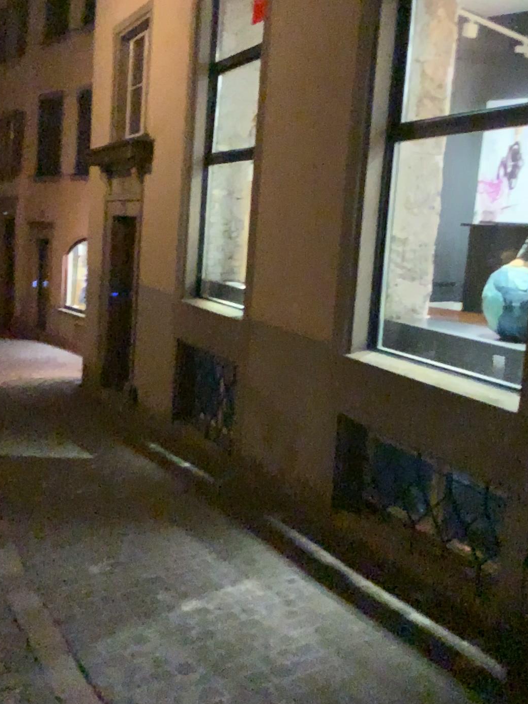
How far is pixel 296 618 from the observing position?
3.93 m

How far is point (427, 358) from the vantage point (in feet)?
15.6

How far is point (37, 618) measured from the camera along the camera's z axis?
3794 mm

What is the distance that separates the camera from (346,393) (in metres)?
4.99

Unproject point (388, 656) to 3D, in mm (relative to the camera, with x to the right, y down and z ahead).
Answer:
(535, 1308, 3581)

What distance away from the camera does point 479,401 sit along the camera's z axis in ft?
12.9

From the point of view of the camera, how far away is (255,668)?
11.3 feet

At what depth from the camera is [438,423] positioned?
424 centimetres

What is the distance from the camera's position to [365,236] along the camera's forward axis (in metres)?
4.96

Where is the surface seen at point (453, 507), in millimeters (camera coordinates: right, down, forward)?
(971, 797, 4237)

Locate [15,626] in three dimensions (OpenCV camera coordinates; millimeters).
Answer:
(-1130, 1239, 3702)

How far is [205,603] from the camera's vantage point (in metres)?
4.07

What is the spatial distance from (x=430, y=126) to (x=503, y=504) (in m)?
2.05
